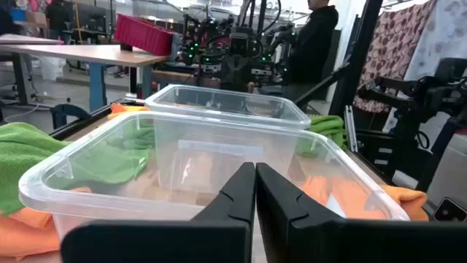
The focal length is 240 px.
(1) What's the distance from my viewpoint to the orange towel located at (30, 237)?
A: 24.8 cm
B: 13.1 cm
C: 3.7 cm
D: 6.9 cm
Solution: A
(2) In the eye-in-hand camera, how far vertically is the orange towel located at (30, 237) from the gripper's approach line?
A: down by 13.3 cm
B: up by 13.3 cm
Solution: A
